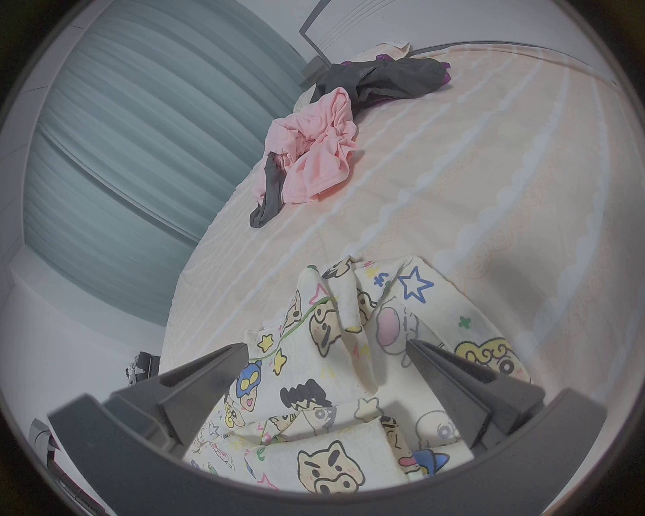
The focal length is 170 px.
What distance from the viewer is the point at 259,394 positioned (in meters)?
0.14

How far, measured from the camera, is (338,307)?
5.05 inches

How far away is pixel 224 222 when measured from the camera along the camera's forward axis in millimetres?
727

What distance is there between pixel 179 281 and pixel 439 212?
60.89 inches

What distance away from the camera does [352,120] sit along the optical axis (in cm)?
31.5

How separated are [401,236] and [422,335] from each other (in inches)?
3.38

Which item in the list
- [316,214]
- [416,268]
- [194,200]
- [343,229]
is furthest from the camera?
[194,200]

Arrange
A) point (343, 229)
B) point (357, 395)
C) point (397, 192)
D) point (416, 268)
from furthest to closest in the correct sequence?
point (343, 229)
point (397, 192)
point (416, 268)
point (357, 395)

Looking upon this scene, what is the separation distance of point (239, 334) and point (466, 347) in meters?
0.28

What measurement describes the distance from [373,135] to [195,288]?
0.76m

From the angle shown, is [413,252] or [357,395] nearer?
[357,395]

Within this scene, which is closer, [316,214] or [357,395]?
[357,395]

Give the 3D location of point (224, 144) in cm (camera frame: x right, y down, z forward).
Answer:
(-73.9, -86.2, 106.5)

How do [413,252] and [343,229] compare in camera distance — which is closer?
[413,252]

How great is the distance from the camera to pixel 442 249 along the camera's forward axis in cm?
12.0

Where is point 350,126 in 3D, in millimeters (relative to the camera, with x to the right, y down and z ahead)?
(59, -268, 300)

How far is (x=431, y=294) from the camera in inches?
4.28

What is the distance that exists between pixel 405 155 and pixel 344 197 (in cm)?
9.9

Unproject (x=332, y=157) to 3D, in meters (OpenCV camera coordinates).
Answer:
(0.014, -0.143, 0.226)

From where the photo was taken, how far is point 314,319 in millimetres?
126

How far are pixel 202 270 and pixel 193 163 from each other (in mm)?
1014

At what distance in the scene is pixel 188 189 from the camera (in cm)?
114.1

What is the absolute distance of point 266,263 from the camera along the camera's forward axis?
11.18 inches
